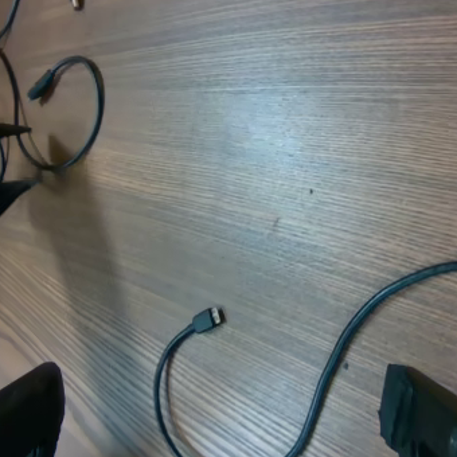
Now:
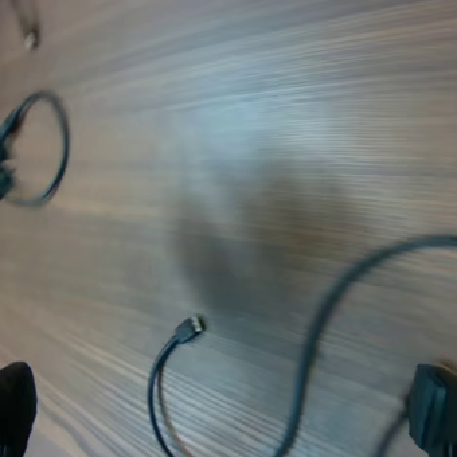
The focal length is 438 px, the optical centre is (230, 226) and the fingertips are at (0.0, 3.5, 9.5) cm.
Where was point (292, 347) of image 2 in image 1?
[316, 353]
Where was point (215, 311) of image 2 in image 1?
[236, 304]
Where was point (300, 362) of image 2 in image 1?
[324, 370]
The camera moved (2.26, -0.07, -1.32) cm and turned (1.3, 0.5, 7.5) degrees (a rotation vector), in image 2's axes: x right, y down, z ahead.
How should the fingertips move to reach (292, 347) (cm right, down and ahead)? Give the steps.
Same point in image 1: (316, 353)
Lens distortion: small
Corrected for the turn = (316, 353) rotated by (-1.3, -0.5, -7.5) degrees = (329, 351)
Shift in x = 329 - 292 = 37 px
Pixels from centre = 329 - 230 = 99 px
Depth = (focal length · move right - pixels from centre · move ahead) / shift = (438 · 2.26 - 99 · (-1.32)) / 37 = (989.88 - (-130.68)) / 37 = 1120.56 / 37 = 30.3 cm
Right of the camera = (x - centre x) · depth / focal length = (292 - 230) · 30.3 / 438 = 4.3 cm
Down from the camera = (y - centre y) · depth / focal length = (347 - 226) · 30.3 / 438 = 8.4 cm
Offset = (right, down, depth) - fingertips = (4.3, 8.4, 30.3) - (0.0, 3.5, 9.5) = (4.3, 4.9, 20.8) cm
Between the fingers? no
